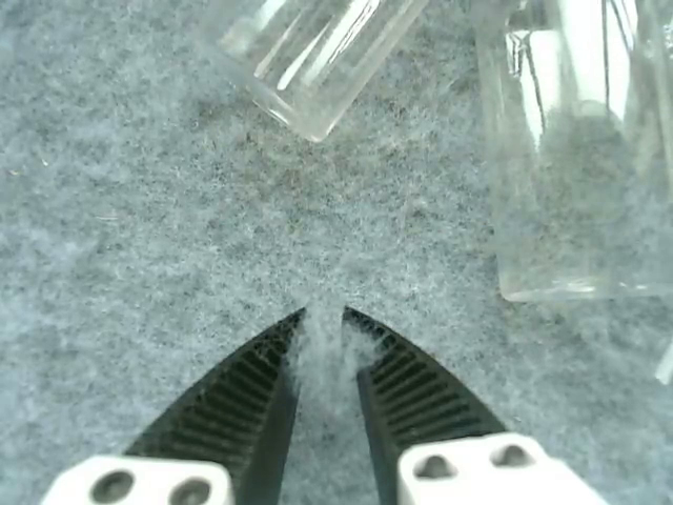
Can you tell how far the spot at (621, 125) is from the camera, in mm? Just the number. 140
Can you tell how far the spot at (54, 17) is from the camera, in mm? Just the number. 149
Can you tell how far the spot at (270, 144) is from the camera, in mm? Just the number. 143
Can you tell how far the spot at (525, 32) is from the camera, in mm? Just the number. 144
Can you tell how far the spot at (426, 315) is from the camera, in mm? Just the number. 136
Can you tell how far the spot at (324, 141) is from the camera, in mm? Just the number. 142
